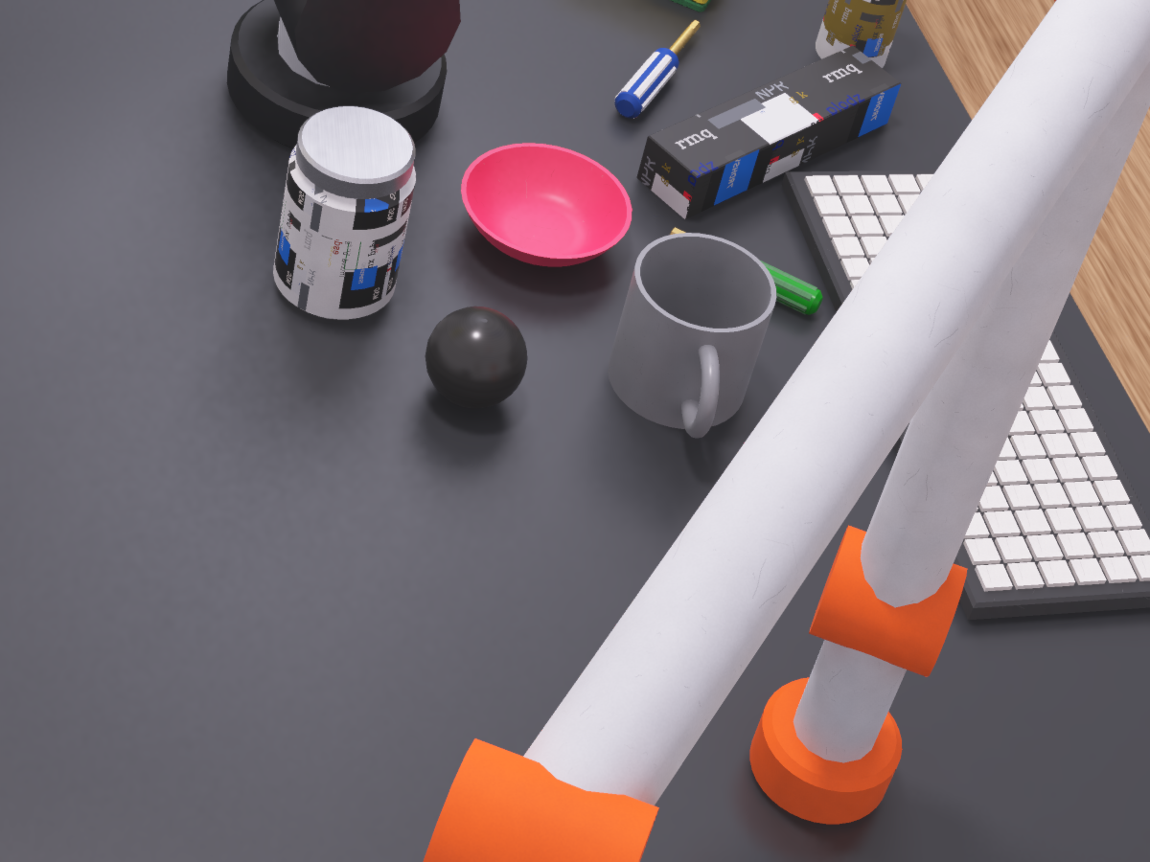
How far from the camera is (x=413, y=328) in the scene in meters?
1.520

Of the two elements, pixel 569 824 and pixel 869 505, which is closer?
pixel 569 824

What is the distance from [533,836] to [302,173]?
0.738 metres

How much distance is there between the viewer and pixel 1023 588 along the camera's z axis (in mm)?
1447

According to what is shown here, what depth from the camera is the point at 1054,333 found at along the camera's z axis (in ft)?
5.256

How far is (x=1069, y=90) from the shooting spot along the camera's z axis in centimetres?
95.4

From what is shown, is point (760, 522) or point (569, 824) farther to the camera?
point (760, 522)

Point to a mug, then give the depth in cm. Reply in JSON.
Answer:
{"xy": [679, 353], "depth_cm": 146.4}

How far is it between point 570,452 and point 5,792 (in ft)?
1.260

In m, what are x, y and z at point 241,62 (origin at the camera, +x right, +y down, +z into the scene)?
(-0.202, -0.223, 1.605)

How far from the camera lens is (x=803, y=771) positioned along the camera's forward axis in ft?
4.275

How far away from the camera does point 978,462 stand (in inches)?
46.00

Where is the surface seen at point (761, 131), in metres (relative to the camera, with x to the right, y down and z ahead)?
(0.116, -0.187, 1.651)

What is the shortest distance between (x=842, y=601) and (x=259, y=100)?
55.7 cm

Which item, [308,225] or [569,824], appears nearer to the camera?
[569,824]

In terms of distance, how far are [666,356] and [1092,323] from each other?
1516 mm

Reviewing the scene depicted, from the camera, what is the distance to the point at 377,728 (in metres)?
1.314

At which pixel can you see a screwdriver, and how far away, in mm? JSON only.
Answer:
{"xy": [652, 77], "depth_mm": 1696}

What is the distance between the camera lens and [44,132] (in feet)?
5.175
